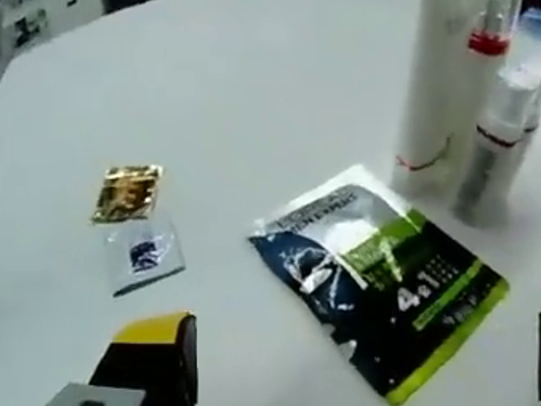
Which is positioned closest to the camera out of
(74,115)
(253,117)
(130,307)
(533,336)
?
(533,336)

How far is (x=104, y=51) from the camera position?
0.57 meters

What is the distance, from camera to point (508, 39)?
175 millimetres

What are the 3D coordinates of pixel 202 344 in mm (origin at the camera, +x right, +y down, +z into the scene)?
(-46, 87, 196)

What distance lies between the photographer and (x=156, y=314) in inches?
8.34

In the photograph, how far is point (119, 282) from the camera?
23.1 cm

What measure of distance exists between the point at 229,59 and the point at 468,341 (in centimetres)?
45.2

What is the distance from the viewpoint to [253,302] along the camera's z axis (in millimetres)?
212

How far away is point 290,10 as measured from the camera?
2.080 ft

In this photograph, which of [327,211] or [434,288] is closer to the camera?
[434,288]

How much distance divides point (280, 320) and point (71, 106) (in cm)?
43.4

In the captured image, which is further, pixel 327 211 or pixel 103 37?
pixel 103 37

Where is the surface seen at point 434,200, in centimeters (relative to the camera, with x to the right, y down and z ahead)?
(13.1, -0.1, 25.0)

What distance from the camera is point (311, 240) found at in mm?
235

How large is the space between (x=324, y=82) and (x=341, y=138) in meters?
0.12

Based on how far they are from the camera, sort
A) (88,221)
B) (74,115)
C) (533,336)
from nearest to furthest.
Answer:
(533,336) → (88,221) → (74,115)

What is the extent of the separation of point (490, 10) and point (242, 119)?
0.847 ft

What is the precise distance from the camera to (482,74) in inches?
7.46

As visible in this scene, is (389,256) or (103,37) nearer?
(389,256)

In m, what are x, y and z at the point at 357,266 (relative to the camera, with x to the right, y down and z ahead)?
(0.056, 0.042, 0.217)

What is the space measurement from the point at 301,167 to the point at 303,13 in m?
0.47

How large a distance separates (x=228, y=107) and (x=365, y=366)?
11.71 inches

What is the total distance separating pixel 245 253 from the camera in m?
0.24
